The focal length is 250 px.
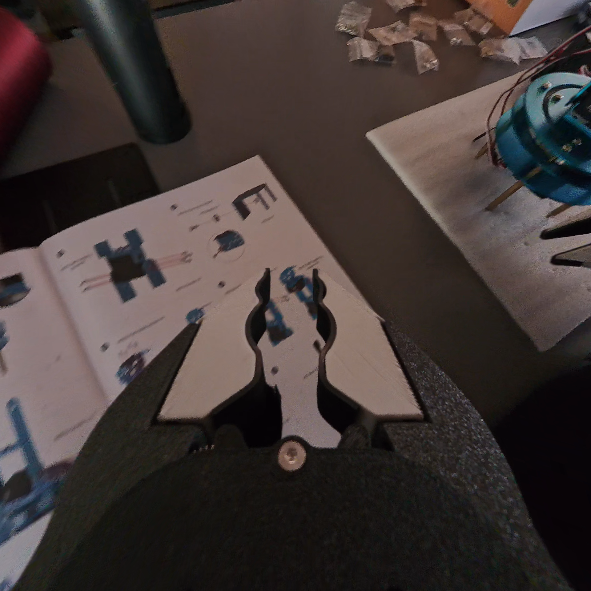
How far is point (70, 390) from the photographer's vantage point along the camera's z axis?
0.173 m

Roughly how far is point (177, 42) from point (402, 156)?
0.303 metres

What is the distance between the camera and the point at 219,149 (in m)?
0.258

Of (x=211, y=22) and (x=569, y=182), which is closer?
(x=569, y=182)

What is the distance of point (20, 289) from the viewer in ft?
0.617

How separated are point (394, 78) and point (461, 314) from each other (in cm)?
31.0

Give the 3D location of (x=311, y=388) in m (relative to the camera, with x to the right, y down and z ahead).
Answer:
(0.013, 0.073, 0.196)

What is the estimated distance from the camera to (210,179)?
24.5 cm

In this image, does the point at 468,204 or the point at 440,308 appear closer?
the point at 440,308

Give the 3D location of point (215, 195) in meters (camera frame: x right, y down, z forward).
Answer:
(-0.078, -0.097, 0.240)

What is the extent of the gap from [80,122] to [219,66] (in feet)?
0.538

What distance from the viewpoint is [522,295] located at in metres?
0.236

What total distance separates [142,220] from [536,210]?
401 millimetres

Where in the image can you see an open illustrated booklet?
(153, 255)

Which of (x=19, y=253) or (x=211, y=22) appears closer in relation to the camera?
(x=19, y=253)

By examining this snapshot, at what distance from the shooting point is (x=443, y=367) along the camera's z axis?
0.212 metres

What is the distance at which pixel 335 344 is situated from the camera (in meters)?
0.084

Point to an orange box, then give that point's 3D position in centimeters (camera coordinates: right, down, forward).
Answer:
(499, 9), at (29.4, -41.3, 35.8)

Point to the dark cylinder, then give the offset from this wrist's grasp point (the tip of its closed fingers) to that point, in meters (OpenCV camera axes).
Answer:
(134, 70), offset (-0.126, -0.161, 0.041)

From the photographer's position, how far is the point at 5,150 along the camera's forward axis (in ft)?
0.729
